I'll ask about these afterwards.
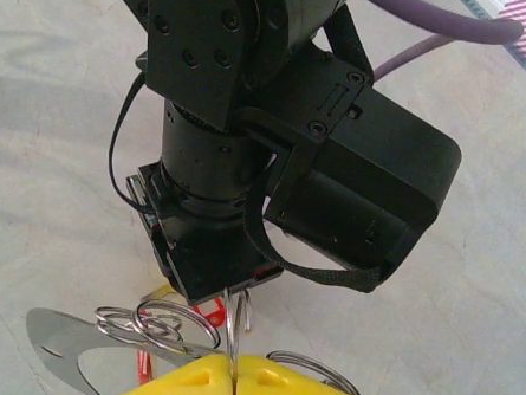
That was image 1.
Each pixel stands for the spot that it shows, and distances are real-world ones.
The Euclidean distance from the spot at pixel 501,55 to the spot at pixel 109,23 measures 52 centimeters.
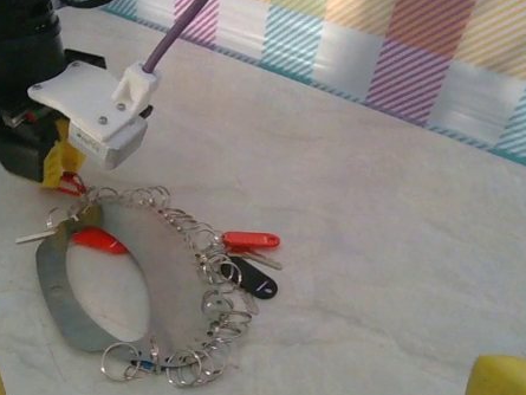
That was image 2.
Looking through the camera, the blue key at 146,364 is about 29 centimeters away.
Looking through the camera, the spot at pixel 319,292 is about 36 centimeters away.
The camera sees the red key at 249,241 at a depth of 38 centimeters.
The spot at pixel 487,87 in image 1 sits 61 centimeters from the camera.
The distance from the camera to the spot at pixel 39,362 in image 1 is 31 centimeters.
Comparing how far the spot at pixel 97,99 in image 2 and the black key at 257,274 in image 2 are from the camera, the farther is the black key at 257,274 in image 2.
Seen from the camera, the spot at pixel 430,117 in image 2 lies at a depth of 63 centimeters.
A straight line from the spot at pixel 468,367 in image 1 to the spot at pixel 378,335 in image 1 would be 8 centimeters long.
